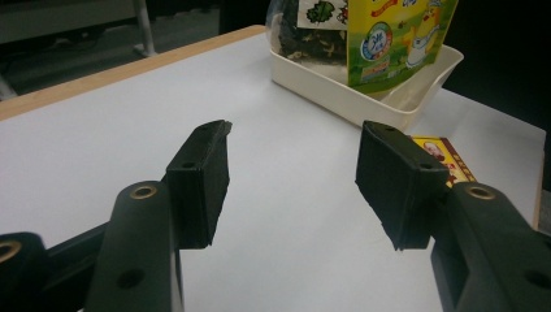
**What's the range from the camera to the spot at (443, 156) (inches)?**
12.6in

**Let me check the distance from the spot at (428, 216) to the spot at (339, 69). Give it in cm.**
39.0cm

